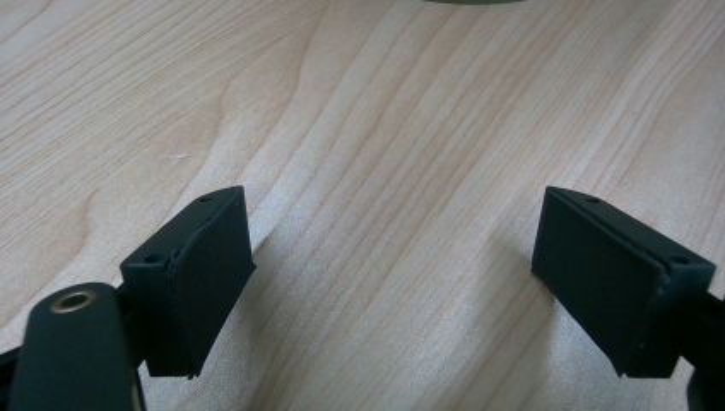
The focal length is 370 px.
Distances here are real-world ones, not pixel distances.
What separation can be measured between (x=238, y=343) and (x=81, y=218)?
62 millimetres

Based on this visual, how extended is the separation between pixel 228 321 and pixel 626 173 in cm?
12.5

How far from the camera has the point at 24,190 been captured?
11.2 cm

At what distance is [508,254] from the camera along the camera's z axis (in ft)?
0.338

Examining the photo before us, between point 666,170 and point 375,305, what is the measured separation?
100 millimetres

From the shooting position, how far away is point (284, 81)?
131mm

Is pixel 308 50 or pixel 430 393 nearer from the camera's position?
pixel 430 393

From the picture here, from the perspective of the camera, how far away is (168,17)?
0.145m

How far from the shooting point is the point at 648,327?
6.2 centimetres

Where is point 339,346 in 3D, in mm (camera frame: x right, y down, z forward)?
(-6, 35, 93)

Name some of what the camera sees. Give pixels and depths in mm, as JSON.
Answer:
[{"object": "wooden table", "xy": [385, 129], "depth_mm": 121}]

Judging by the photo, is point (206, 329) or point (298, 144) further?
point (298, 144)

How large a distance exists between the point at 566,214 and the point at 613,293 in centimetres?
1.8

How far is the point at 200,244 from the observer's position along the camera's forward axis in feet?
0.226

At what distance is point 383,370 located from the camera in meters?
0.090

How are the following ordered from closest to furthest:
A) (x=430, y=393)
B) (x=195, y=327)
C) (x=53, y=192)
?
(x=195, y=327)
(x=430, y=393)
(x=53, y=192)

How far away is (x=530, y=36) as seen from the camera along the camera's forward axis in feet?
0.460

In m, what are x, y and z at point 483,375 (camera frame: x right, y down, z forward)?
(0.029, 0.041, 0.090)
